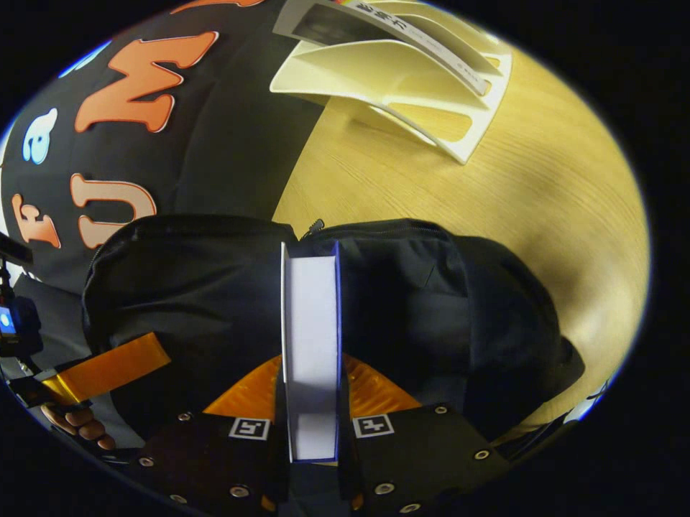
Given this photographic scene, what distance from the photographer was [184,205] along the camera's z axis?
526 mm

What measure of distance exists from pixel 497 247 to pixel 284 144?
58.6 cm

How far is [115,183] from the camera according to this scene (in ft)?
1.13

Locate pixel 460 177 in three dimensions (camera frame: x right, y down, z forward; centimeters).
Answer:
(11.6, -8.8, 19.3)

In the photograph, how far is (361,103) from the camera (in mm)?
150

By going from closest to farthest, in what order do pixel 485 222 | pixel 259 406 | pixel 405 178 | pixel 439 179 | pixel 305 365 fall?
pixel 259 406 < pixel 305 365 < pixel 485 222 < pixel 439 179 < pixel 405 178

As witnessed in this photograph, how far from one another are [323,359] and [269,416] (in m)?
0.05

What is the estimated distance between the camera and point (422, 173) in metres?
0.23

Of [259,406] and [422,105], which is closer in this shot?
[259,406]

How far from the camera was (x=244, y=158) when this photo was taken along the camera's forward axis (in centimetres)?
51.9

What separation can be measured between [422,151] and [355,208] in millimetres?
140

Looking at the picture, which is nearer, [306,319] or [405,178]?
[306,319]

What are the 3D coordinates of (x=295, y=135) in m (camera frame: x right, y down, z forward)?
(-0.117, -0.382, 0.536)

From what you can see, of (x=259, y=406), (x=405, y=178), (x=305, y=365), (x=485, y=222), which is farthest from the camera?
(x=405, y=178)

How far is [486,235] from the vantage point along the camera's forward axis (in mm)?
171

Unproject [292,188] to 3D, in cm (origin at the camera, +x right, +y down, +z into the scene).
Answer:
(-13.6, -21.5, 58.5)

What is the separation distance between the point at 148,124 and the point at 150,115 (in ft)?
0.09

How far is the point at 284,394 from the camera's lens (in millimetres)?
91

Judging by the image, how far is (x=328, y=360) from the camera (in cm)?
11.9

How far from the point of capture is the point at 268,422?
0.201 feet

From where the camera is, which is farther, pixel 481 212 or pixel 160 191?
pixel 160 191

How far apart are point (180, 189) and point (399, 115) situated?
599mm

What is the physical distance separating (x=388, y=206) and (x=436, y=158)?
9.2 cm
